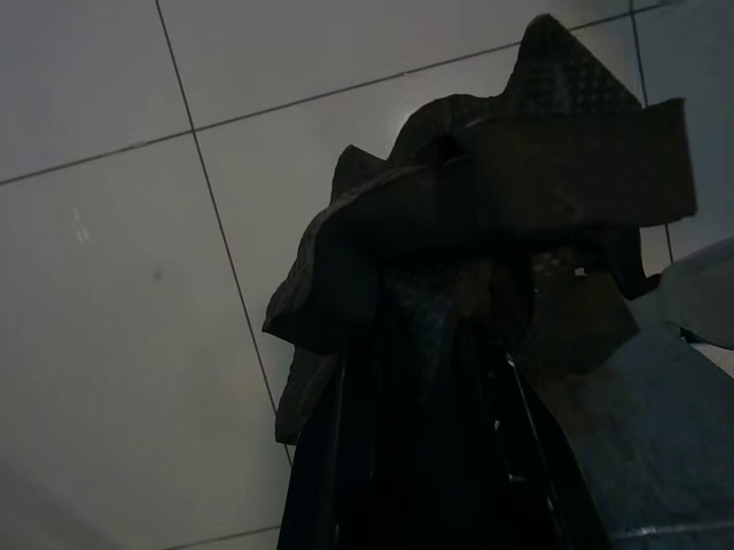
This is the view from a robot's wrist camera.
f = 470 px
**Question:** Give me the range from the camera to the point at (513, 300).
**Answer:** 0.110 meters.

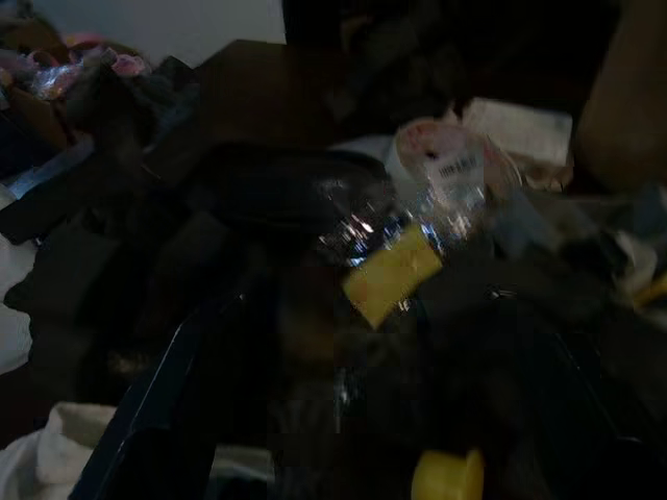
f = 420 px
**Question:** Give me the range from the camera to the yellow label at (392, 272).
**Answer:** 0.123 meters.

